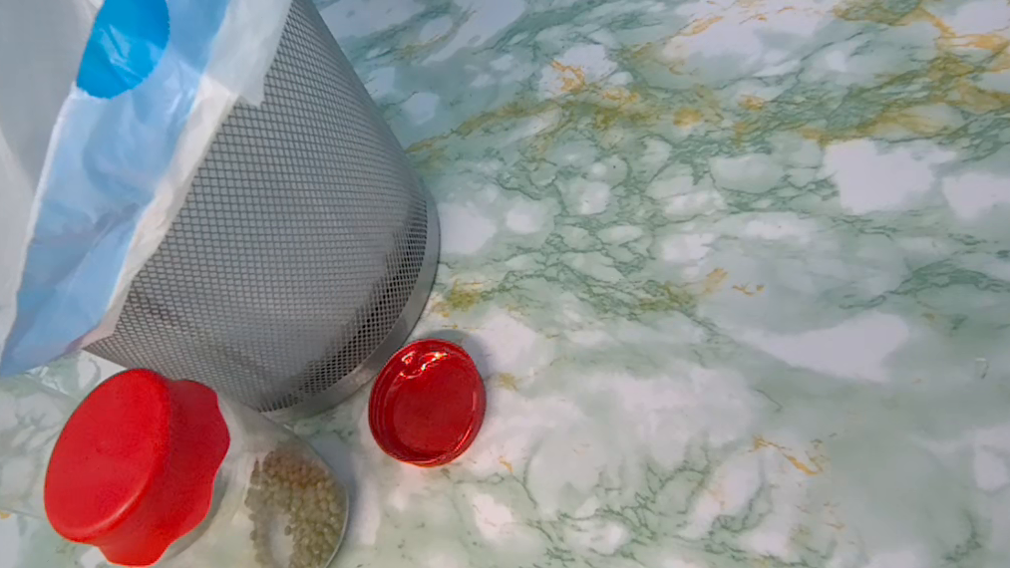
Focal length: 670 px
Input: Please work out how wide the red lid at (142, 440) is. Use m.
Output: 0.068 m
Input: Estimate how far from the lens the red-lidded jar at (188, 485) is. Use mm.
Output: 260 mm
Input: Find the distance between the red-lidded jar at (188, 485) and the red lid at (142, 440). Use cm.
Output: 2.4 cm
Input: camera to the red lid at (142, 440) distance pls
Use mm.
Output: 258 mm
